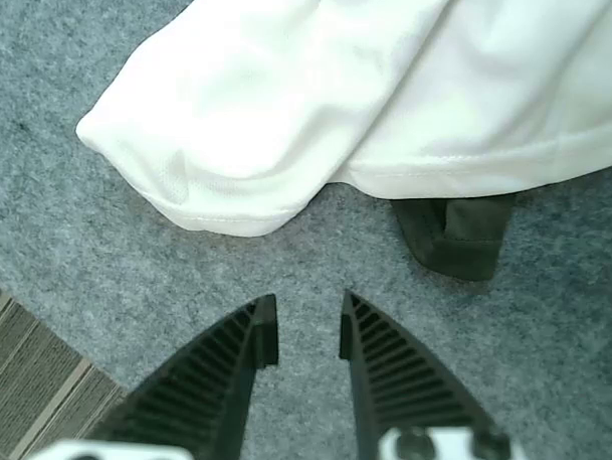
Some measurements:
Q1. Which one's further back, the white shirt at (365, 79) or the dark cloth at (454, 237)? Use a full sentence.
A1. Of the two, the white shirt at (365, 79) and the dark cloth at (454, 237), the farther is the dark cloth.

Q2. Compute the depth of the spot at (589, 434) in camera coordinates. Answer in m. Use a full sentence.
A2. The estimated depth of the spot at (589, 434) from the camera is 0.199 m.

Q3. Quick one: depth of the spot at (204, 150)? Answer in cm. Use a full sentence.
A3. From the lens, the spot at (204, 150) is about 17.7 cm away.

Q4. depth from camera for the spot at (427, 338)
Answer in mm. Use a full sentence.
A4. The spot at (427, 338) is at a depth of 206 mm.

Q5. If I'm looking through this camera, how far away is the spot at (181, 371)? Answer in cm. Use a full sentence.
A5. From the viewpoint of this photo, the spot at (181, 371) is 9.8 cm away.

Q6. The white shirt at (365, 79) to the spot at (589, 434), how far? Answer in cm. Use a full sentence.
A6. The estimated distance from the spot at (589, 434) to the white shirt at (365, 79) is 18.0 cm.

